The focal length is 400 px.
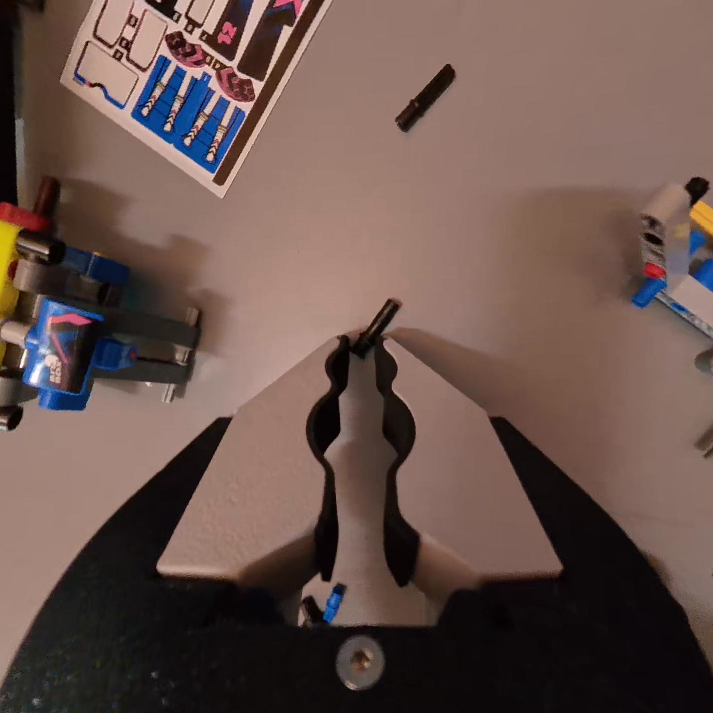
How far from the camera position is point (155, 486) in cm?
7.7

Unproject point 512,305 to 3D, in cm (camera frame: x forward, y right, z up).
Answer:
(14.5, 5.6, 1.7)

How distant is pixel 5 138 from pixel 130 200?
49 millimetres

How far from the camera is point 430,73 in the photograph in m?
0.145

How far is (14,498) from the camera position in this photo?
186mm

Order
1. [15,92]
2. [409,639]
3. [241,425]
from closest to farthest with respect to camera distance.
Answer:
1. [409,639]
2. [241,425]
3. [15,92]

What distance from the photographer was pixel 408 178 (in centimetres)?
14.8

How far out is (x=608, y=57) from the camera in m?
0.136

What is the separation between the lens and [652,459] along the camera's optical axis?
0.461 ft

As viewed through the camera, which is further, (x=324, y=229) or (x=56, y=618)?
(x=324, y=229)

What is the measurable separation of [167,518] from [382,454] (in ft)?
0.318

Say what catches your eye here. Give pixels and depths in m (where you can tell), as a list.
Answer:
- grey table (508,241): 0.144 m
- black pin (377,328)

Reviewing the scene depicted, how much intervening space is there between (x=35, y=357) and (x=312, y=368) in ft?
0.243

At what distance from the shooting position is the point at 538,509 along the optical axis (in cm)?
7.2

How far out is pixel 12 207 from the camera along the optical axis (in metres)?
0.160

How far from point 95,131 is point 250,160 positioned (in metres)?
0.065

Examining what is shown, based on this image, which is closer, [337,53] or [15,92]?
[337,53]

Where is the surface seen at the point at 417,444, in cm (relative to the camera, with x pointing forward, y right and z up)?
(8.7, 1.4, -2.0)
